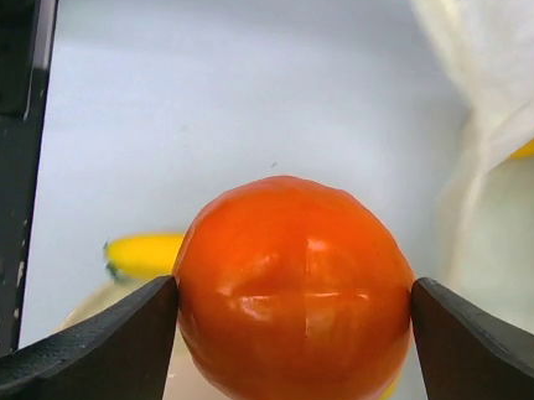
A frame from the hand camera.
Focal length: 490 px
### Would you say the yellow fruit at [145, 256] is left or right of the gripper?
left

### Operator question: is the bag at [517, 13] to the gripper's left in this view? (Y/N)
N

### 100 mm forward along the gripper axis — would that still leave it short of the yellow fruit at [145, 256]? (Y/N)
N

### How far into the scene is the bag at [517, 13], counting from the camera (mm)? Digits only.
250

